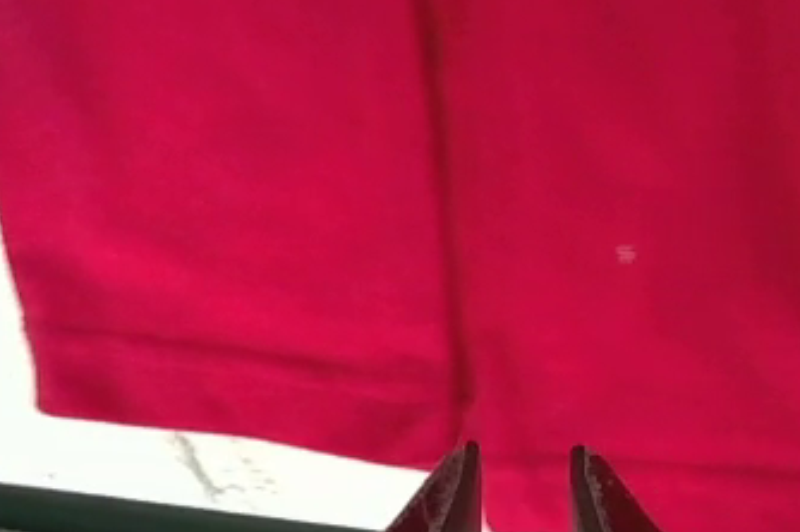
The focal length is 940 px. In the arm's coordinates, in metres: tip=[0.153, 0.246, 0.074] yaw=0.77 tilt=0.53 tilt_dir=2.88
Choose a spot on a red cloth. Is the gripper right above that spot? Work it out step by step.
Red cloth: at (525, 111)
Where the gripper would land: (605, 328)
Offset right in the image ≈ -0.017 m
Offset up in the image ≈ 0.046 m
Image right, in the arm's axes = (cos(yaw), sin(yaw)) = (cos(0.77), sin(0.77)) = (0.718, 0.696)
Image up, in the arm's axes = (-sin(yaw), cos(yaw)) = (-0.696, 0.718)
Move = offset right · image right + offset up · image up = -0.017 · (0.718, 0.696) + 0.046 · (-0.696, 0.718) = (-0.044, 0.021) m
New position = tip + move = (0.153, 0.246) + (-0.044, 0.021) = (0.109, 0.267) m
Length of the move = √((-0.044)² + 0.021²) = 0.049 m
Lined up (within 0.02 m)? 0.049 ≥ 0.02, so no
